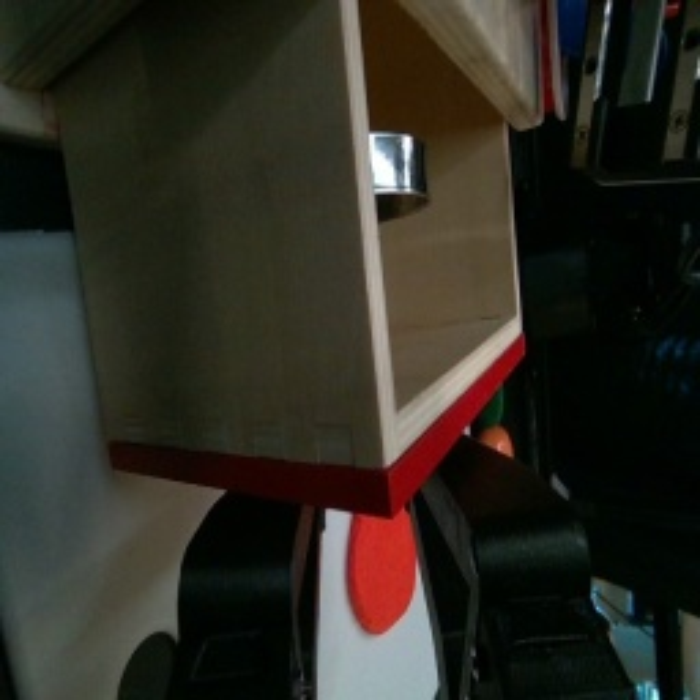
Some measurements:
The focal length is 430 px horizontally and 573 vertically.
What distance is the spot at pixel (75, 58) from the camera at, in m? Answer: 0.088 m
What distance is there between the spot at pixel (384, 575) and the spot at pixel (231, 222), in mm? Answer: 176 mm
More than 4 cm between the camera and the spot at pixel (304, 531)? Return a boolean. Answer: true
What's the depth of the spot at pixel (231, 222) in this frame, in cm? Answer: 7.5 cm
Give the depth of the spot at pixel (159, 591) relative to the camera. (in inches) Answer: 4.7 in
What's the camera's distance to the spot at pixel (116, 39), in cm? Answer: 8.3 cm
